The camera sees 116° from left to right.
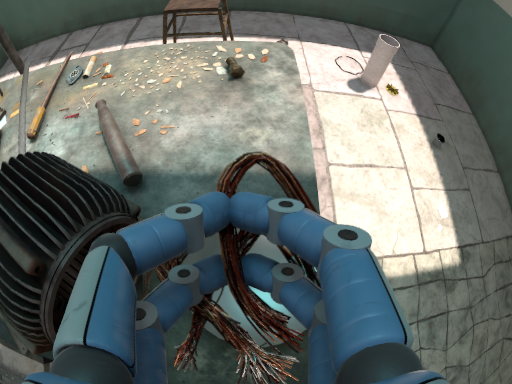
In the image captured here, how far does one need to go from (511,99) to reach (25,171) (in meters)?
2.813

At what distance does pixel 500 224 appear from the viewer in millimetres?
1328

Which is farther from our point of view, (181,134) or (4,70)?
(4,70)

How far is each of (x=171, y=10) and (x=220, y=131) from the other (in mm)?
1307

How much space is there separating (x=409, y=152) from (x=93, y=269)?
1.824m

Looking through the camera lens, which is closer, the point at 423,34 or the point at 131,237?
the point at 131,237

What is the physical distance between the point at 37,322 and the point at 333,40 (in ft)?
8.280

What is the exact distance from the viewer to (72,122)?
1.499 ft

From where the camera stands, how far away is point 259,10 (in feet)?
6.837

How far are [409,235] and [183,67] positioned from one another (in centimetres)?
138.2

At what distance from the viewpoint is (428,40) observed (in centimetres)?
216.0

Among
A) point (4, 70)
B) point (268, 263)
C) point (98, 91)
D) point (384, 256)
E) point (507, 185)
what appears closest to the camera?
point (268, 263)

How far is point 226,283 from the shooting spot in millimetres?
129

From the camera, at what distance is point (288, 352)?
1.045 ft

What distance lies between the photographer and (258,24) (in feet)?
6.473

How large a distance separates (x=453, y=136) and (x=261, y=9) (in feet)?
7.001

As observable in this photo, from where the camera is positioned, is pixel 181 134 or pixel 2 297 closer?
pixel 2 297

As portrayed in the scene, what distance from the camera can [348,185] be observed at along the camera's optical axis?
4.429ft

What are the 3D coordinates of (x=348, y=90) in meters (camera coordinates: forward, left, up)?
(1.674, -0.679, 0.745)

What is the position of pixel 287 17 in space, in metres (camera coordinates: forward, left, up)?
(2.076, -0.310, 1.719)

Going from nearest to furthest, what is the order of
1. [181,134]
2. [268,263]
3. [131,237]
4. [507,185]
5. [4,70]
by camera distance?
[131,237] < [268,263] < [181,134] < [507,185] < [4,70]

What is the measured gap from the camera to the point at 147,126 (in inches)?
18.09

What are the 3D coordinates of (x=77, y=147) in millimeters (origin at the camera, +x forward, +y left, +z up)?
(431, 371, 93)
